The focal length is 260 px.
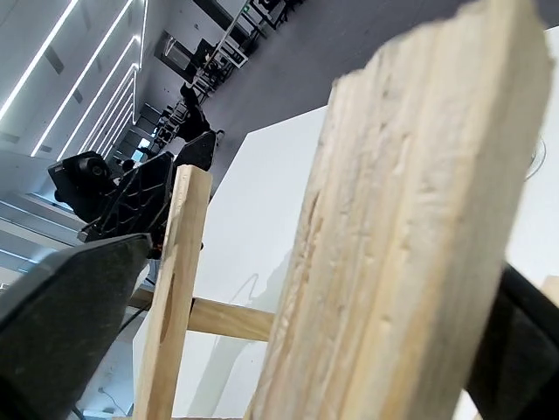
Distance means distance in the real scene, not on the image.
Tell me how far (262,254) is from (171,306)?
0.300m

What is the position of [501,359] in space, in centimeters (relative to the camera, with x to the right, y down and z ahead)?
(5.1, 3.0, 6.0)

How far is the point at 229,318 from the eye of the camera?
24.0cm

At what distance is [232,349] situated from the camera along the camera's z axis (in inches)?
16.37

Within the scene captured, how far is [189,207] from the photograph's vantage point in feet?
0.569

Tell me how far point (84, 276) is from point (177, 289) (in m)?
0.106

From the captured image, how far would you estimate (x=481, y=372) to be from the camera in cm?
6.5

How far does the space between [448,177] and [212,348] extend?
0.489 meters

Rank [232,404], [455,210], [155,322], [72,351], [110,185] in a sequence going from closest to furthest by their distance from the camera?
[455,210], [72,351], [155,322], [110,185], [232,404]

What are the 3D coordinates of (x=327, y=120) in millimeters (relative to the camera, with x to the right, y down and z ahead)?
(14, -30, 76)

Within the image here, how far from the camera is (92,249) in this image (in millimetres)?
74

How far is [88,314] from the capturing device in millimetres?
73

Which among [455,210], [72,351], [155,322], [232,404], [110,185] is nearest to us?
[455,210]

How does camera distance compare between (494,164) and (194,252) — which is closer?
(494,164)

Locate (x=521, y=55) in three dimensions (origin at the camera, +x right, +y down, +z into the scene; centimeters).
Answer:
(4.0, -2.8, 4.2)

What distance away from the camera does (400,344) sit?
43 mm

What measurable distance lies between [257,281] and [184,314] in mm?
269

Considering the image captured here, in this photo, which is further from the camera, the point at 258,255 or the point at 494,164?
the point at 258,255

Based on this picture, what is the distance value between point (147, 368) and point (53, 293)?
136mm

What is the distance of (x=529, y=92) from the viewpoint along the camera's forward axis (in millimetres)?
46

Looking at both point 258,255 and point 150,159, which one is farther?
point 258,255

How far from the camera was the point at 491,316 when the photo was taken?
0.063 m

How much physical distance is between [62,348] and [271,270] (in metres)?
0.367
